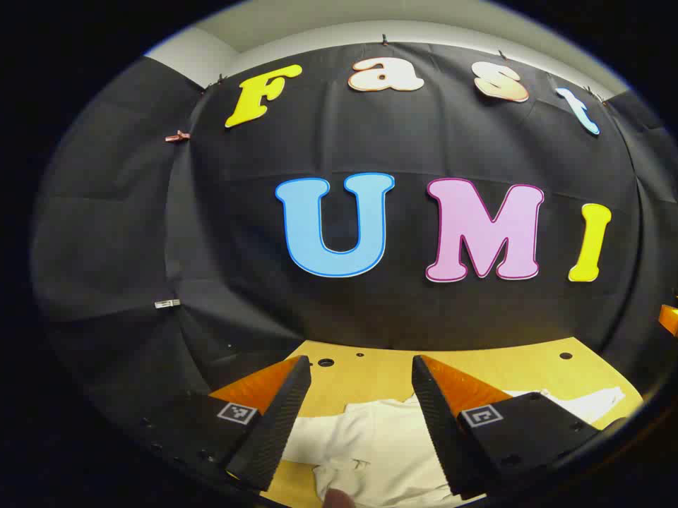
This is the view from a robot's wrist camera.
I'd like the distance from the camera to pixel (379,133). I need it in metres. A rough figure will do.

I'd say 0.53 metres.

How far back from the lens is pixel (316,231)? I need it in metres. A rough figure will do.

About 0.63 metres.

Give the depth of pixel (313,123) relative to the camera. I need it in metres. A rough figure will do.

0.56 metres, roughly.

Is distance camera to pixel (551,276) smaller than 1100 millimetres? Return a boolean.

True

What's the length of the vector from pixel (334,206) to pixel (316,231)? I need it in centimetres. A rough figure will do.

Roughly 9 centimetres.

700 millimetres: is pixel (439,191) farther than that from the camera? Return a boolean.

False

